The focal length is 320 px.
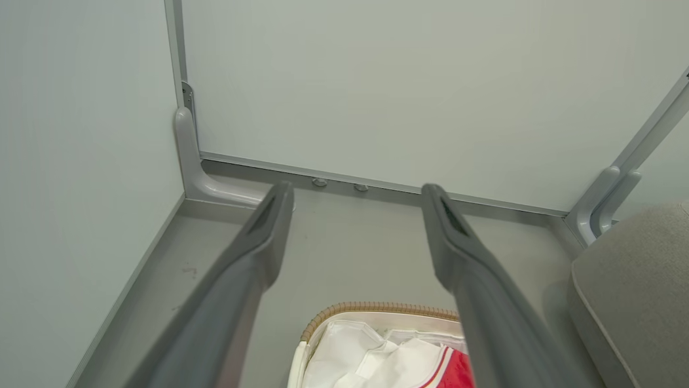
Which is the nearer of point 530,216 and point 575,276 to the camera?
point 575,276

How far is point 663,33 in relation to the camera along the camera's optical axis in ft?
1.756

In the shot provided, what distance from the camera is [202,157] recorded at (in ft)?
2.370

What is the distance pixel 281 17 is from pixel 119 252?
1.435 ft

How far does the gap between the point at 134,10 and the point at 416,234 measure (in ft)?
2.176

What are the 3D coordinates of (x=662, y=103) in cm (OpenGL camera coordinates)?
(67.3, 19.0, -62.8)

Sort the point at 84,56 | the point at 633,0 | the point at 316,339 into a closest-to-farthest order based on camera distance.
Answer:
the point at 84,56
the point at 316,339
the point at 633,0

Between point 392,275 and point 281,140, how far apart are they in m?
0.370

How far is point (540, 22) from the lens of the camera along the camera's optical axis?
1.735 feet

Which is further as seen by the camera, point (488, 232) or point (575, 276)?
point (488, 232)

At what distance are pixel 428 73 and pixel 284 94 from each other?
0.281 meters

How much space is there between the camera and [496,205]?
31.97 inches

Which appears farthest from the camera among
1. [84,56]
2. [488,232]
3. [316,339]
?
[488,232]

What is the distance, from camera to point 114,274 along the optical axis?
42.1 cm

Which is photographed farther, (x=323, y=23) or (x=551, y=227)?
(x=551, y=227)

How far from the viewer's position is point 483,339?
66 millimetres

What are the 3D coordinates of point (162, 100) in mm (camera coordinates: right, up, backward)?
(-264, 136, -455)

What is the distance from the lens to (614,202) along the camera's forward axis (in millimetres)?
787

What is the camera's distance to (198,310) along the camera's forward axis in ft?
0.220

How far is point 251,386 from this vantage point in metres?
0.473

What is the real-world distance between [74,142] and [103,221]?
0.371ft

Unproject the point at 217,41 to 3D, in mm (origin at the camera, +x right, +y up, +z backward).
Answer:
(-226, 272, -552)

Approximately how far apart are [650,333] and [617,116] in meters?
0.441
